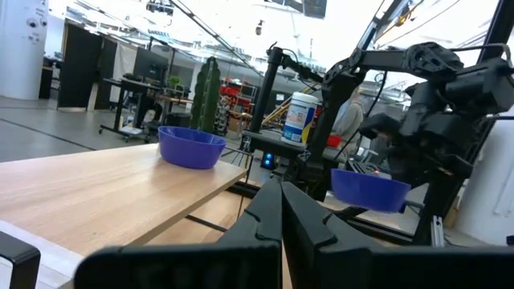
1. side-to-side offset of the blue bowl at x=191, y=148 from fingertips
Use millimetres. Tell me briefly.
Maybe 124 mm to the left.
2. Where along the depth axis is the blue bowl at x=191, y=148, counting from the camera (millimetres)? Tell me briefly.
Somewhere near 432 mm.
